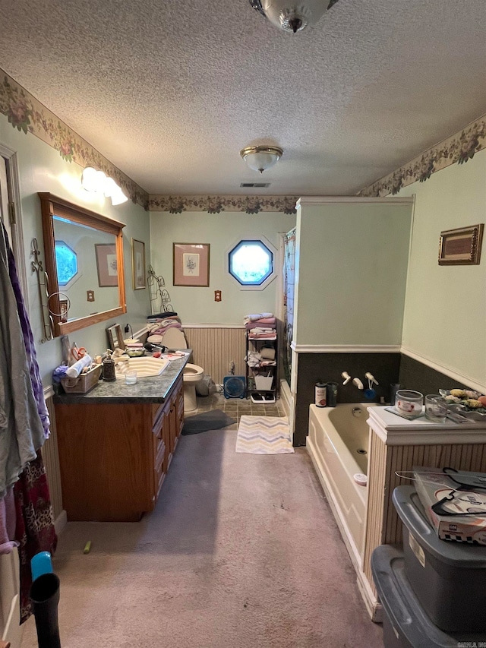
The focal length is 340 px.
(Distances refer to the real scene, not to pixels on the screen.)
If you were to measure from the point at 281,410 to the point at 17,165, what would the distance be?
3107mm

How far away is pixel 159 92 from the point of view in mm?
1644

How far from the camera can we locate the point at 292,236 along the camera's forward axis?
3408mm

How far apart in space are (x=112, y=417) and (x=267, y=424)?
1.78 m

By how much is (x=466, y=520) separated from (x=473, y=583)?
19 cm

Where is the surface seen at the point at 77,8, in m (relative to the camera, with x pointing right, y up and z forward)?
(-0.54, 1.03, 1.12)

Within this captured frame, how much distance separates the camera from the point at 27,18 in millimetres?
1164

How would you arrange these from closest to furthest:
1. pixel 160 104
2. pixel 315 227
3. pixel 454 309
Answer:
pixel 160 104 → pixel 454 309 → pixel 315 227

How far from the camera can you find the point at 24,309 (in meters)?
1.39

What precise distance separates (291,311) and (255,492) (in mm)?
1805

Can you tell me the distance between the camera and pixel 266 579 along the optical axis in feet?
5.61

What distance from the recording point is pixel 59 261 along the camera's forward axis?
1.99 metres

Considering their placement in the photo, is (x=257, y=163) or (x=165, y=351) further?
(x=165, y=351)

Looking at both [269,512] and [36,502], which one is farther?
[269,512]

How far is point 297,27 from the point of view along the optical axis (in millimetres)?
1035

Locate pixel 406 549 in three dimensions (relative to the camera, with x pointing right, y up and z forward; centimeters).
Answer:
(63, -87, 132)

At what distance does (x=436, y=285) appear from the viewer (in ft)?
7.61

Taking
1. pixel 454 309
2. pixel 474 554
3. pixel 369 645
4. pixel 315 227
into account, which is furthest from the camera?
pixel 315 227

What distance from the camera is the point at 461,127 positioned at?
6.57 ft

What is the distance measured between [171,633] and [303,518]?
975 mm

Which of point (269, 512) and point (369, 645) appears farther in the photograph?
point (269, 512)

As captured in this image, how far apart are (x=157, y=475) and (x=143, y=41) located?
7.19 ft

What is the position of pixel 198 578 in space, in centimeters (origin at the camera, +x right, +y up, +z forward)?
(-22, -127, 171)
